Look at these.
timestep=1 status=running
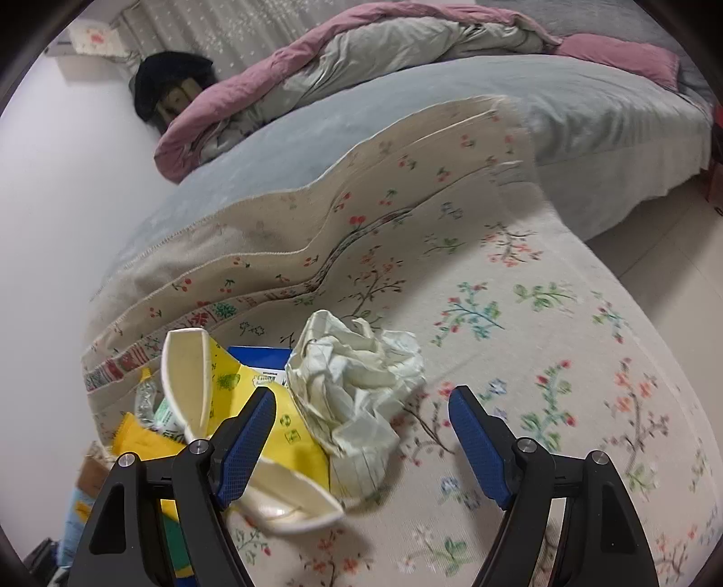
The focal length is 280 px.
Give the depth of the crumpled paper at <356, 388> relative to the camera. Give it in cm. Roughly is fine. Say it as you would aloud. Thirteen centimetres
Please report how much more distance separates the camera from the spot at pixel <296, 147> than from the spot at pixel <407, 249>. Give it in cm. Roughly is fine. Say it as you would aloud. Five centimetres
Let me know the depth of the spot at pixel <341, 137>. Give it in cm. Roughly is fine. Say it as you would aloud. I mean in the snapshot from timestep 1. Twenty-six centimetres
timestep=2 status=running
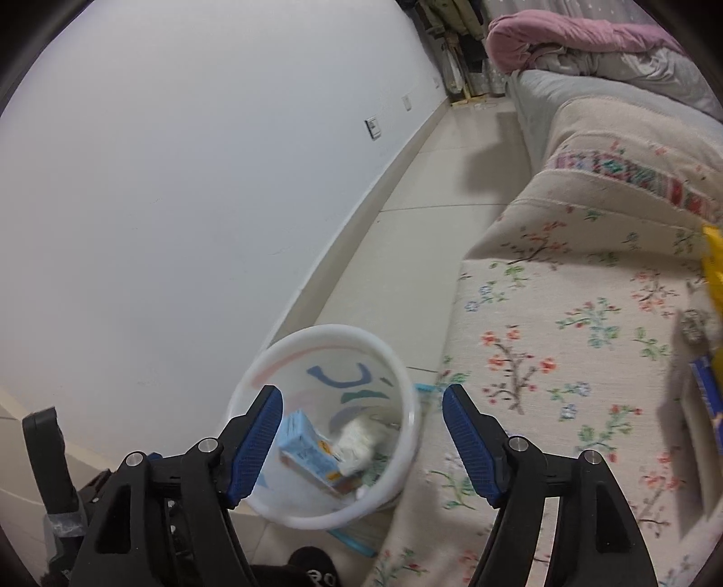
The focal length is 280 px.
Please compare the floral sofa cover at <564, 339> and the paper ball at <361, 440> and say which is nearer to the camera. The floral sofa cover
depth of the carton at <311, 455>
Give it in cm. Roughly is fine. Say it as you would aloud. Twenty-seven centimetres
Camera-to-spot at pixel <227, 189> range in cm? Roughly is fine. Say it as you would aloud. Fifty centimetres
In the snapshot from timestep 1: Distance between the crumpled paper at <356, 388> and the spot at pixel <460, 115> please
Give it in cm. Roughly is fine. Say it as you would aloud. Twenty-one centimetres
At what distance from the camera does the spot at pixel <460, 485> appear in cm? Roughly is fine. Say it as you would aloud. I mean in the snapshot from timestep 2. Thirteen centimetres
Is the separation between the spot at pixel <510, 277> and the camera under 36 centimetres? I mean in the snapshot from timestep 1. Yes
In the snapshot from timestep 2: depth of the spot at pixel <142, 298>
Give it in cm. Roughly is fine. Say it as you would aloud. Thirty-eight centimetres
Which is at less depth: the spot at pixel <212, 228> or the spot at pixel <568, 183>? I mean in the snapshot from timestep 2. The spot at pixel <568, 183>
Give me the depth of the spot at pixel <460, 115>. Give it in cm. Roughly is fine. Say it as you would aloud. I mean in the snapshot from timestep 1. Seventeen centimetres
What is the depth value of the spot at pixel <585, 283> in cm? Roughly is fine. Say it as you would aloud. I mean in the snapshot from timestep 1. Sixteen centimetres
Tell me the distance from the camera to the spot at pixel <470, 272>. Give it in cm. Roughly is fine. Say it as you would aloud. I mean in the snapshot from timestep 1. Twenty centimetres
